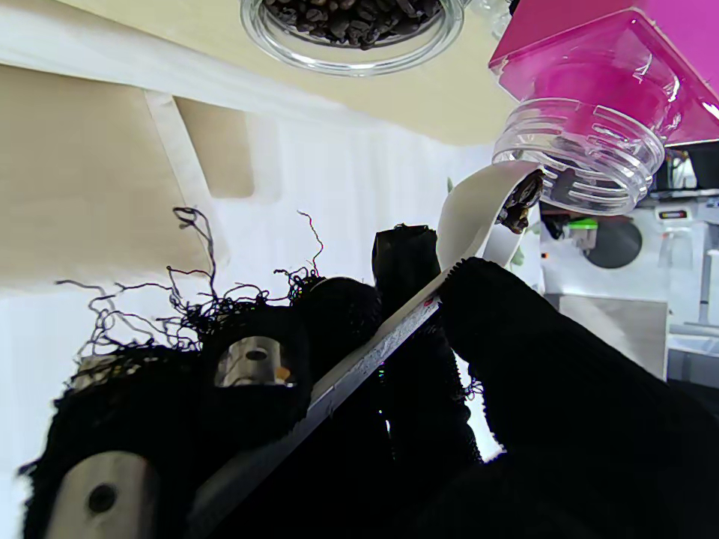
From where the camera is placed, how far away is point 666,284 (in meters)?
2.551

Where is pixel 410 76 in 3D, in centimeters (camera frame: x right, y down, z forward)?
(6.8, -26.3, 56.0)

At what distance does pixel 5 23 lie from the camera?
349 millimetres

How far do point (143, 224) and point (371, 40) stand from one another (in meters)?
0.329

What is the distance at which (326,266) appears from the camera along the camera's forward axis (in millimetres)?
620

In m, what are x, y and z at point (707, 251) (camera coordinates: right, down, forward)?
(1.915, -0.097, 2.333)

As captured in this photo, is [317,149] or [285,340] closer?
[285,340]

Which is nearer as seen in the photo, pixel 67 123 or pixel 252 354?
pixel 252 354

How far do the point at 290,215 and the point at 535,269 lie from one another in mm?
814

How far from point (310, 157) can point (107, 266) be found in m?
0.323

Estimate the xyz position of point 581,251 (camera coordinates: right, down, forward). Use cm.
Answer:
(151.7, -12.6, 287.8)

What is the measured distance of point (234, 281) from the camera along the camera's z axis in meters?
0.500

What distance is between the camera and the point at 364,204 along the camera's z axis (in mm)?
694

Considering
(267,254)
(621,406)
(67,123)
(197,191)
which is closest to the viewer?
(621,406)

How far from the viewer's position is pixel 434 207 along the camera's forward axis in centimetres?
86.1

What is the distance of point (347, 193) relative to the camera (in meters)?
0.667

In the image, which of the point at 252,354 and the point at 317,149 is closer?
the point at 252,354

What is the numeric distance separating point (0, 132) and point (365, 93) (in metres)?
0.450

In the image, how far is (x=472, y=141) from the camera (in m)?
0.882

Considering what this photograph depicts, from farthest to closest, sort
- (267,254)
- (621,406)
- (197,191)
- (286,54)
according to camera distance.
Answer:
(267,254) → (197,191) → (286,54) → (621,406)

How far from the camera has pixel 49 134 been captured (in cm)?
37.1

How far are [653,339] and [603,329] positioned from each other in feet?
0.922

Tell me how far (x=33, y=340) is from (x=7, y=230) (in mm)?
100
